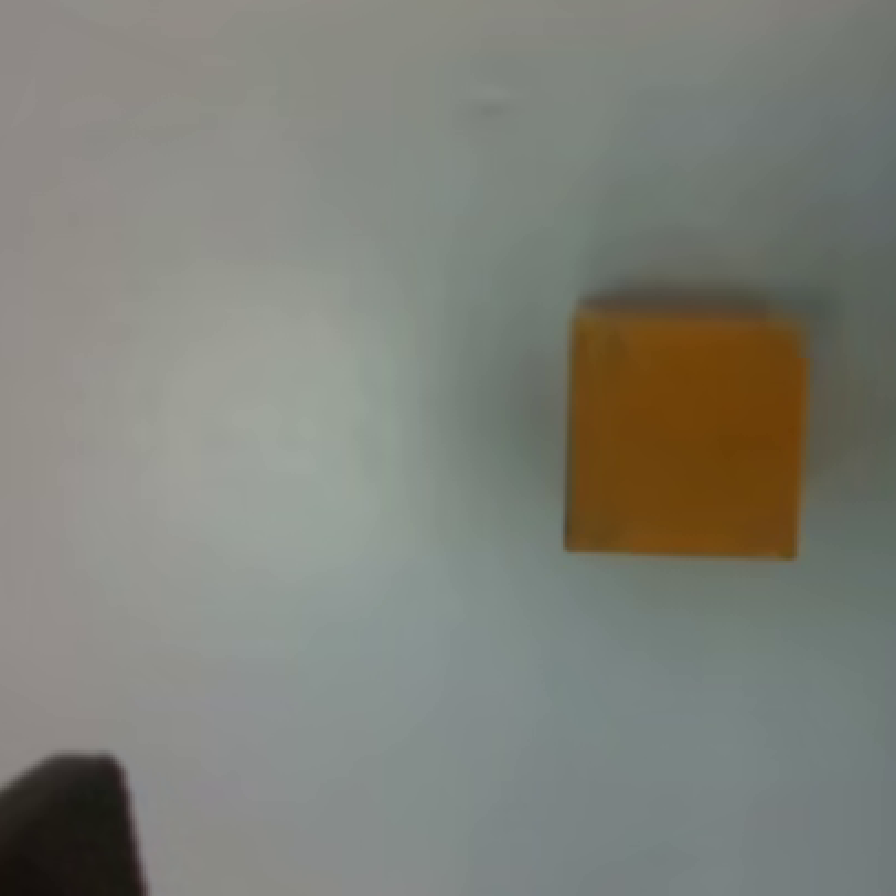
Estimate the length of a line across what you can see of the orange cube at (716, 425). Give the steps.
Actual size ≈ 3.9 cm
Edge pixels: (567, 420), (805, 428)
Size in the image = √((805 - 567)² + (428 - 420)²) = 238 px
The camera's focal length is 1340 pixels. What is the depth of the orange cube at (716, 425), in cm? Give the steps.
Distance from the camera = focal length · actual size / size in the image = 1340 · 3.9 / 238 = 22.0 cm
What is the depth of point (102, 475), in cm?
25.4
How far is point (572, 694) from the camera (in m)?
0.26
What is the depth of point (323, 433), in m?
0.25
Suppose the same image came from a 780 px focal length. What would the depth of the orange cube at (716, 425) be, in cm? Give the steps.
Distance from the camera = focal length · actual size / size in the image = 780 · 3.9 / 238 = 12.8 cm
